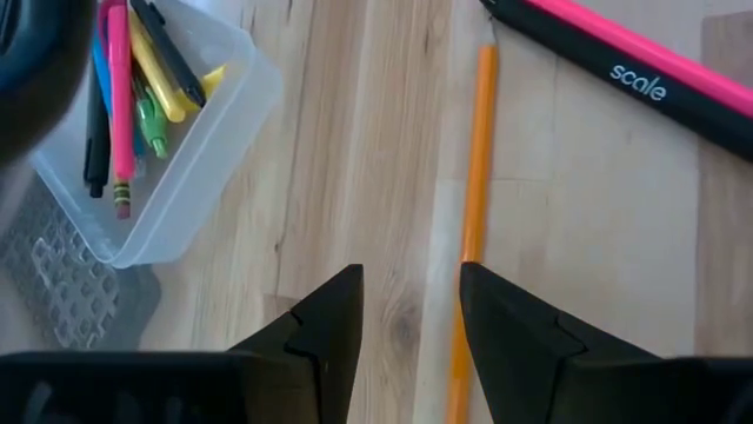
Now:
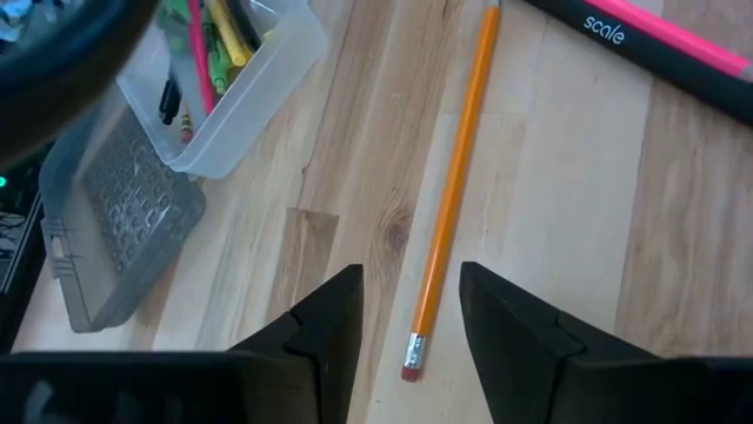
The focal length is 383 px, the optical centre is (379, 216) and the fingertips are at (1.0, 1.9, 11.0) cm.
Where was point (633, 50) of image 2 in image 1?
[677, 107]
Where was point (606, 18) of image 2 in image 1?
[639, 68]
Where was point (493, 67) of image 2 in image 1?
[499, 121]
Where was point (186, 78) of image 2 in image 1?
[111, 136]
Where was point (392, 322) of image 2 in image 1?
out of view
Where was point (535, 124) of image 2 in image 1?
[561, 193]
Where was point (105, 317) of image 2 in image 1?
out of view
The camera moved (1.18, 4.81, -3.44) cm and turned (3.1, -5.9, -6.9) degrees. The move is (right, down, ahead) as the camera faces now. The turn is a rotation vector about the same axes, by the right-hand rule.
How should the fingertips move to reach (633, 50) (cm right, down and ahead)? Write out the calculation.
In image 1: (677, 107)
Lens distortion: small
Without the rotation = (677, 107) rotated by (-3.1, 5.9, 6.9) degrees = (753, 162)
Shift in x = 753 − 633 = 120 px
Pixels from centre = 753 − 379 = 374 px
Depth = (focal length × move right − pixels from centre × move ahead) / shift = (383 × 1.18 − 374 × (-3.44)) / 120 = (451.94 − (-1286.56)) / 120 = 1738.5 / 120 = 14.5 cm
Right of the camera ≈ 9.8 cm
Down from the camera ≈ -6.4 cm
From the fingertips = (right, down, depth) − fingertips = (9.8, -6.4, 14.5) − (1.0, 1.9, 11.0) = (8.8, -8.3, 3.5) cm
Is that point where the fingertips would close? no
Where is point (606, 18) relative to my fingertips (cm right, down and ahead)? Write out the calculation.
In image 1: (639, 68)
Lens distortion: small
Without the rotation = (639, 68) rotated by (-3.1, 5.9, 6.9) degrees = (712, 117)
Shift in x = 712 − 606 = 106 px
Pixels from centre = 712 − 379 = 333 px
Depth = (focal length × move right − pixels from centre × move ahead) / shift = (383 × 1.18 − 333 × (-3.44)) / 106 = (451.94 − (-1145.52)) / 106 = 1597.46 / 106 = 15.1 cm
Right of the camera ≈ 9.1 cm
Down from the camera ≈ -7.9 cm
From the fingertips = (right, down, depth) − fingertips = (9.1, -7.9, 15.1) − (1.0, 1.9, 11.0) = (8.1, -9.8, 4.1) cm
Is that point where the fingertips would close? no
